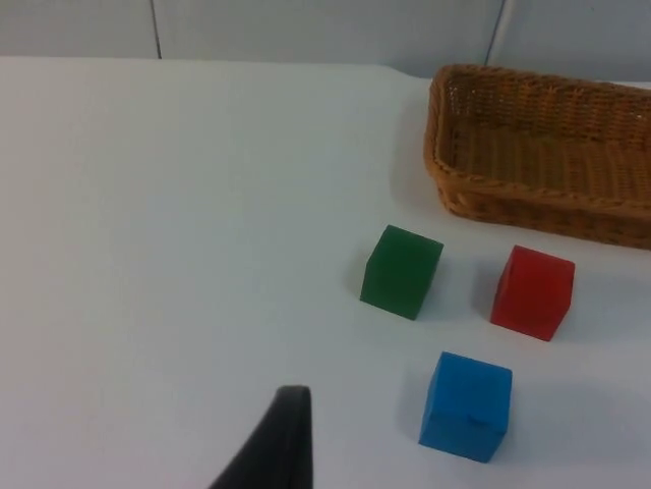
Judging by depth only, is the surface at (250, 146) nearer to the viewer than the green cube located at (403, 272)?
no
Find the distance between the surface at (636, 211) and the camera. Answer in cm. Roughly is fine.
Estimated at 53 cm.
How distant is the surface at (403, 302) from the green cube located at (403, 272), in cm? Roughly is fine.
Somewhere around 3 cm.
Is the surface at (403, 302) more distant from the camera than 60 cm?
no
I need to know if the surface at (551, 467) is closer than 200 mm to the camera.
no
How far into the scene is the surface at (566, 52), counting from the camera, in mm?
Depth: 781 mm.
